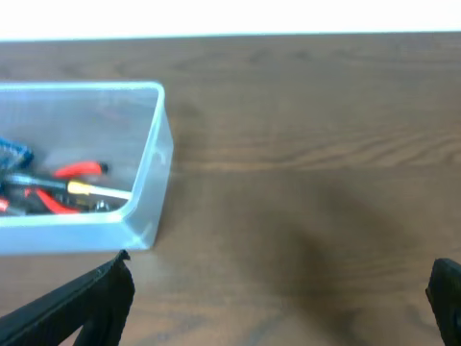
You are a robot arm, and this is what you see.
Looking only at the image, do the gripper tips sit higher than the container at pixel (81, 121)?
No.
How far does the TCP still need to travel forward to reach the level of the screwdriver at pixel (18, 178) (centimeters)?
26.4 centimeters more.
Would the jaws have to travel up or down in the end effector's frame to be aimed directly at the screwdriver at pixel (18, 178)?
Go down.
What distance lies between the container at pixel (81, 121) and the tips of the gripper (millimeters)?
Estimated at 419 millimeters.
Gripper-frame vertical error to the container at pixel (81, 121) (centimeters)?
Move 3.8 centimeters down.
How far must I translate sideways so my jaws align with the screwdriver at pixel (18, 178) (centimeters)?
Approximately 31.7 centimeters left.
